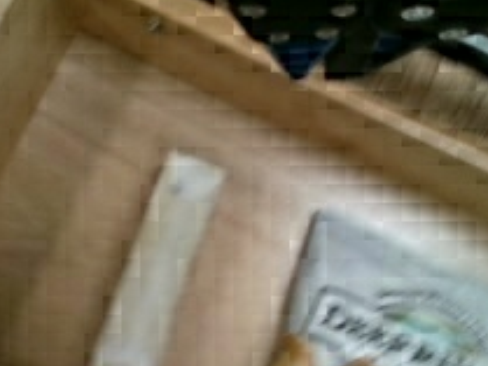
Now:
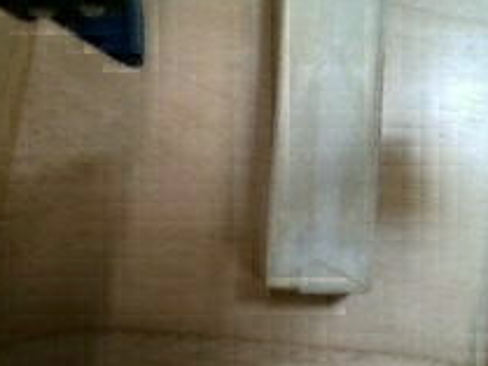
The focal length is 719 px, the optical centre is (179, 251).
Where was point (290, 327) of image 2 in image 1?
out of view
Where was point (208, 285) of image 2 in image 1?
[66, 352]
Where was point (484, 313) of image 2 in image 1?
out of view
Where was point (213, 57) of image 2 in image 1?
[113, 211]
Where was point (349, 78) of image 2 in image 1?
[174, 262]
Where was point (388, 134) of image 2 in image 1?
[203, 293]
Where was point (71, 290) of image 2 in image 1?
out of view
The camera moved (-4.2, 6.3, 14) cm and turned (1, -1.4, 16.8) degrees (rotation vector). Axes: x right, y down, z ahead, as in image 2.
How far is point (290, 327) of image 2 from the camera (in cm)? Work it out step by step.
In image 1: out of view, so can't triangulate
Depth ≈ 24.4 cm
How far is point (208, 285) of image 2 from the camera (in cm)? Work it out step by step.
In image 1: (66, 352)
Lens distortion: small
Corrected for the turn = (66, 352) rotated by (-1, 1.4, -16.8) degrees = (119, 390)
Disparity in y = 390 − 285 = 105 px
Pixels from centre = 390 − 251 = 139 px
Depth = (focal length × move down − pixels from centre × move ahead) / disparity = (719 × 6.3 − 139 × 14) / 105 = (4529.7 − 1946) / 105 = 2583.7 / 105 = 24.6 cm
